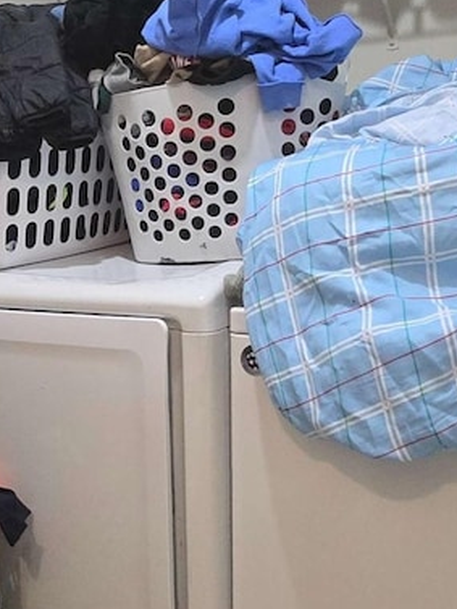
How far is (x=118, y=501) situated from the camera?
1.33m

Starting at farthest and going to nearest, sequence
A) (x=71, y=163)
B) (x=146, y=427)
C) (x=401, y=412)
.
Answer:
(x=71, y=163), (x=146, y=427), (x=401, y=412)

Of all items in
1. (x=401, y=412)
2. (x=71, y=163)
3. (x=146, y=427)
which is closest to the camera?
(x=401, y=412)

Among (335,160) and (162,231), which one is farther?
(162,231)

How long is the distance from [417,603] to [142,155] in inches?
29.0

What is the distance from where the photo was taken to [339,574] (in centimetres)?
122

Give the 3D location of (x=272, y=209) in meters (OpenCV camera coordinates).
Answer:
(0.05, -0.12, 1.18)

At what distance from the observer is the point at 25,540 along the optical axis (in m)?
1.42

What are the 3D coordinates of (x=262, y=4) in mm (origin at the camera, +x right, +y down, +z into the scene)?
(44, -416, 1341)

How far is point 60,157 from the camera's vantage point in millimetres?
1504

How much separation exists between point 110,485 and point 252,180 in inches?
18.5

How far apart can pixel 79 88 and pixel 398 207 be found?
1.89 feet

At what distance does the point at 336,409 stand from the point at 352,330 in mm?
98

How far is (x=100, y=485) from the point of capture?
1.34 meters

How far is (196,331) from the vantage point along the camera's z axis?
4.06 ft

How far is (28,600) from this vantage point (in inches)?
56.4

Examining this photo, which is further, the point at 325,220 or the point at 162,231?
the point at 162,231

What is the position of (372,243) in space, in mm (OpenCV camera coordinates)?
(162, -70, 1115)

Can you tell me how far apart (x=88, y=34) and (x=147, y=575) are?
2.62 ft

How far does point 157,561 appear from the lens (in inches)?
51.6

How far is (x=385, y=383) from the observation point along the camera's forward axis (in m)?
1.09

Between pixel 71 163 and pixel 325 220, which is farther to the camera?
pixel 71 163

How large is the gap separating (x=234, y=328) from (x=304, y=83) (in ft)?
1.29
